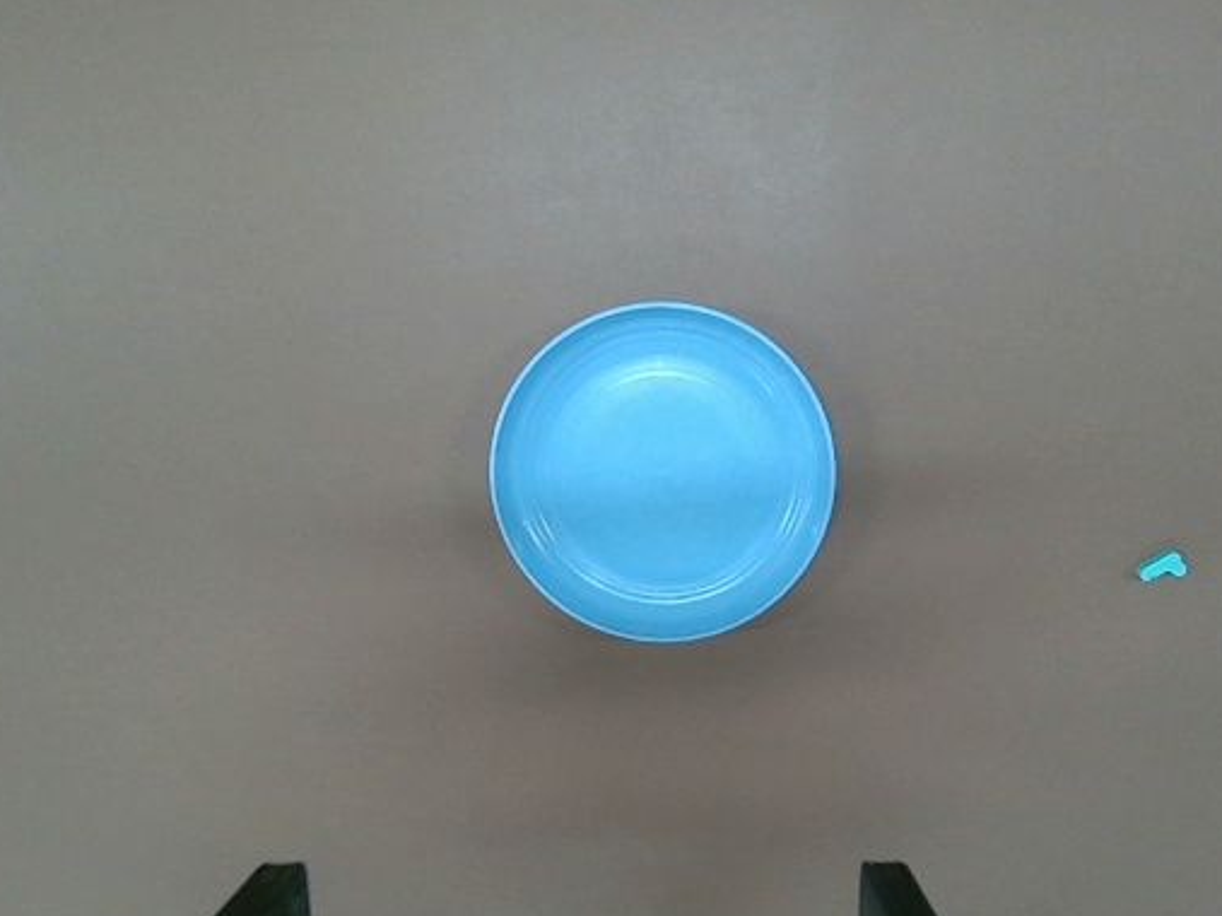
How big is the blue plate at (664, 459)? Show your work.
Real span ≈ 19.7 cm
Edges: (490, 472), (835, 472)
Apparent span = 835 - 490 = 345 px
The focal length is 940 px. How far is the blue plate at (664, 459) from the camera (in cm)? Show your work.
Depth = focal length · real span / apparent span = 940 · 19.7 / 345 = 53.7 cm
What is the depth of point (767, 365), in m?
0.52
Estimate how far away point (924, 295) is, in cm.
52.7
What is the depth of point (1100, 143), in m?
0.51
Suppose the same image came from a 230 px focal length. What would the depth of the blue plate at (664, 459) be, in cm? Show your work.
Depth = focal length · real span / apparent span = 230 · 19.7 / 345 = 13.1 cm
